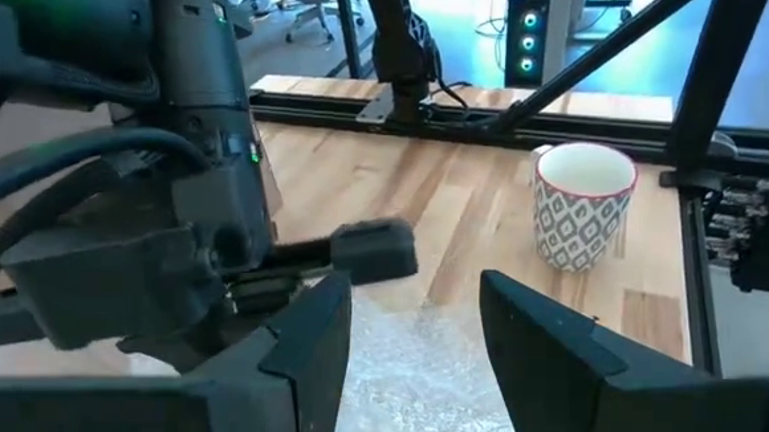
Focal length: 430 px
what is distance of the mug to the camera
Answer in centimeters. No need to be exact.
38
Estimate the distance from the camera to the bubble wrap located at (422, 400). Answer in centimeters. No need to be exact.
36
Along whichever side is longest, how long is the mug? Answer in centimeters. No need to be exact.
12
